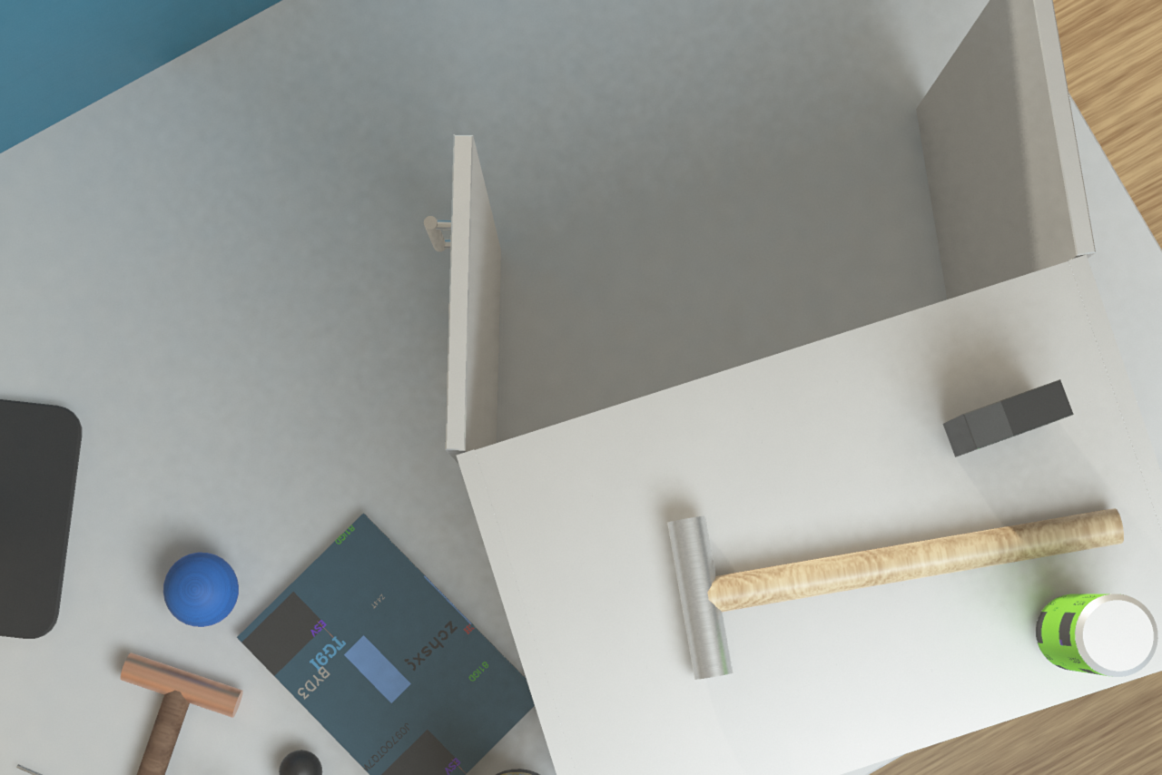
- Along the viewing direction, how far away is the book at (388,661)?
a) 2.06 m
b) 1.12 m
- a)
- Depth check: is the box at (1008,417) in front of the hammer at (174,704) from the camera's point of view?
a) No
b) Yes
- b)
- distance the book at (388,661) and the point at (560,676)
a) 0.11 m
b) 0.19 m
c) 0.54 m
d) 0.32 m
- c)
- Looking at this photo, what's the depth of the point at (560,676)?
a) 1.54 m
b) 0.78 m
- a)
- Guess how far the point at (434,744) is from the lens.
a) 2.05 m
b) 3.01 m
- a)
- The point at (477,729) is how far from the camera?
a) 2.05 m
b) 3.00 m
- a)
